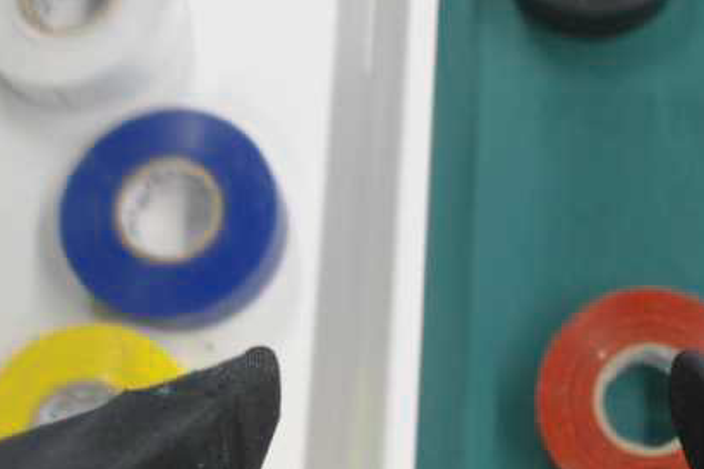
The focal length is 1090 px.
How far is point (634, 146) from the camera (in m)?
0.398
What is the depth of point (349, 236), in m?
0.393
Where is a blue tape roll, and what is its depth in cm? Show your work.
Location: (206, 284)
Edge pixels: (60, 215), (282, 215)
Size in the image = 282 - 60 = 222 px
Physical size ≈ 7.7 cm
Depth = focal length × physical size / size in the image = 1090 × 7.7 / 222 = 37.8 cm
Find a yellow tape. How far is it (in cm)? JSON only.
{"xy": [119, 358], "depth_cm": 36.1}
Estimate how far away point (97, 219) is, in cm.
37.5
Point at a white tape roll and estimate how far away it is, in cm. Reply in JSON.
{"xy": [76, 14], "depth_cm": 41.3}
